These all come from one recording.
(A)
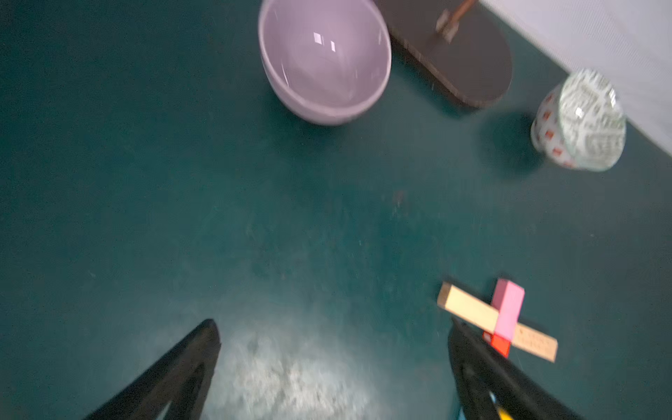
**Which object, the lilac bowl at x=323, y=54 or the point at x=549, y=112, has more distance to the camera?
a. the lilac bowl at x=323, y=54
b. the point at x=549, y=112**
b

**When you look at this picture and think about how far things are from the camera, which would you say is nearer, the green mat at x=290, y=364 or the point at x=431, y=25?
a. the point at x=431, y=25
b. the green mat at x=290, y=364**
b

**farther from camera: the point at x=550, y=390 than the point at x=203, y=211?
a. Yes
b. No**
a

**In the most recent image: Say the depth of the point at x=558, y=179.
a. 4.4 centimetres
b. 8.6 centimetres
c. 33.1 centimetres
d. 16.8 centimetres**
c

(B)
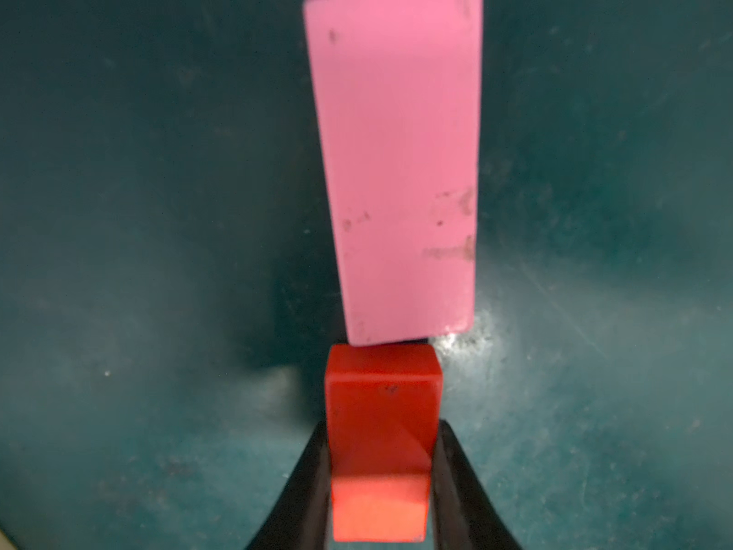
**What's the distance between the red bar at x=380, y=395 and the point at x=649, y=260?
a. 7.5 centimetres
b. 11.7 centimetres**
a

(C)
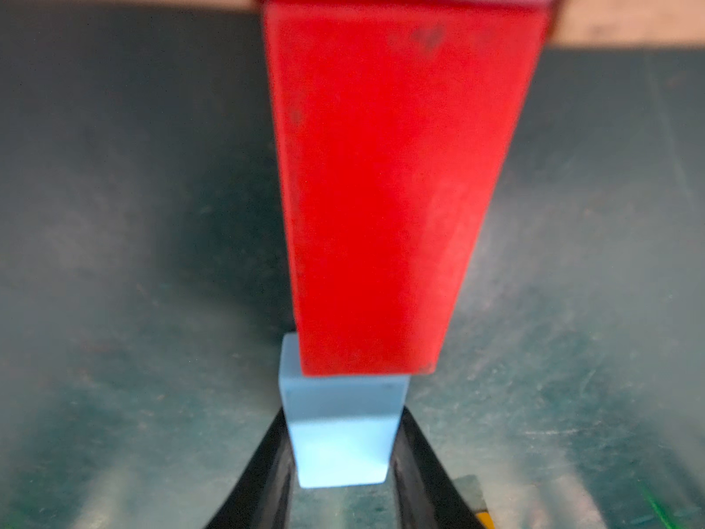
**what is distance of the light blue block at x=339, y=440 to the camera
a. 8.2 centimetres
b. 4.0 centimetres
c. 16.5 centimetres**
a

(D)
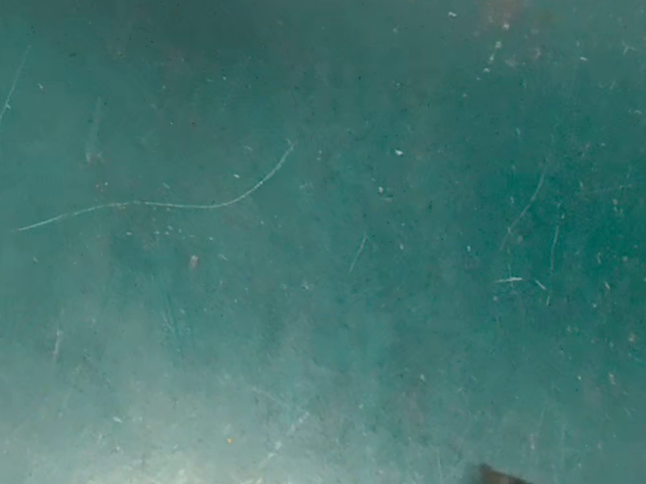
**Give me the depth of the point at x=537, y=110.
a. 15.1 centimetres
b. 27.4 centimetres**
b

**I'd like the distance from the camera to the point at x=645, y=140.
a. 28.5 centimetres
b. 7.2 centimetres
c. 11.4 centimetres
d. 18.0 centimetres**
a

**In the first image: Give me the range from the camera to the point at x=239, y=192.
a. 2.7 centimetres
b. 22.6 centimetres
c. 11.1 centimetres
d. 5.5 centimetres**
b

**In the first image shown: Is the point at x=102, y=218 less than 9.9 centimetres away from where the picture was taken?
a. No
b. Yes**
a

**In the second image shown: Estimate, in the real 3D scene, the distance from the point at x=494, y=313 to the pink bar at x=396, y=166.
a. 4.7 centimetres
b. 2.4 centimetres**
a

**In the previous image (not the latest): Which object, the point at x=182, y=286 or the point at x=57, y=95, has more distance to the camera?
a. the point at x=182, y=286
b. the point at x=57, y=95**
a

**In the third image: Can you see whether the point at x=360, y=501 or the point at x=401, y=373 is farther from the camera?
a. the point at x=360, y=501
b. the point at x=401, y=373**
a

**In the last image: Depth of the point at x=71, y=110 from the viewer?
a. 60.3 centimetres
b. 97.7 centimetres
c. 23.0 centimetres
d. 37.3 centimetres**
c

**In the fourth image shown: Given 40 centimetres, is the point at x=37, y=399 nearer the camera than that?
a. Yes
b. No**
a

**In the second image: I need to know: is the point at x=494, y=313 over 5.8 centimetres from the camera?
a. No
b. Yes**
b

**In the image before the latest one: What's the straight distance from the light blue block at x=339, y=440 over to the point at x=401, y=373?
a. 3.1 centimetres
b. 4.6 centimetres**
a

